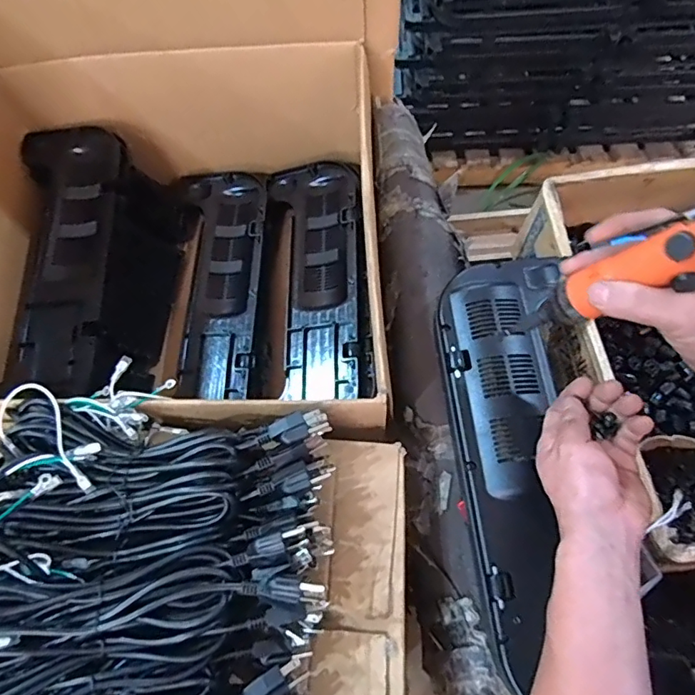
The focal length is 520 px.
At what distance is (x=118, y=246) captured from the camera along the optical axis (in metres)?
0.78

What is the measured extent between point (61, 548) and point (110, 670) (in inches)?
4.55

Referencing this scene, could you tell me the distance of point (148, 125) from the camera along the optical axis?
88.7 centimetres

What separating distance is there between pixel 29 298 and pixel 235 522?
1.611ft

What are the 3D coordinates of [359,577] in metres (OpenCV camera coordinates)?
(0.012, 0.229, 0.510)

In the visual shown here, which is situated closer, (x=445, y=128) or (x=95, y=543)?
(x=95, y=543)

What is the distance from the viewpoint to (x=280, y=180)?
90.6cm

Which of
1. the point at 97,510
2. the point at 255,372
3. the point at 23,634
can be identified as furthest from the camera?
the point at 255,372

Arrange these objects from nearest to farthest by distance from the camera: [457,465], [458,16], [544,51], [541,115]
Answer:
[457,465] < [458,16] < [544,51] < [541,115]

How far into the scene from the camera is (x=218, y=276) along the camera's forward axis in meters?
0.85

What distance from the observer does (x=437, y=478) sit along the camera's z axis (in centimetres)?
57.8

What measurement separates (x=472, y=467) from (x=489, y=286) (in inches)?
8.41

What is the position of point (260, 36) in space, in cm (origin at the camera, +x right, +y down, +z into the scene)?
(-12.4, -44.2, 73.6)

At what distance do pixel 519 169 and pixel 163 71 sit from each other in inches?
47.65

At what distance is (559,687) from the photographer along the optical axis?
0.38 metres

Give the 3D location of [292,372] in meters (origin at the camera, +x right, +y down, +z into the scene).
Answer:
(-0.081, 0.037, 0.766)

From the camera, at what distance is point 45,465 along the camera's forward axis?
1.585 ft

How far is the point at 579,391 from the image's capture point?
50.0 centimetres

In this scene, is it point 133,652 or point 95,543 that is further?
point 95,543

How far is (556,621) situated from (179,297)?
71.4cm

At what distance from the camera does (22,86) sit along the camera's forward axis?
2.565 feet

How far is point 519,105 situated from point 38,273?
145.8 cm

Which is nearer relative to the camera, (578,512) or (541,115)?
(578,512)
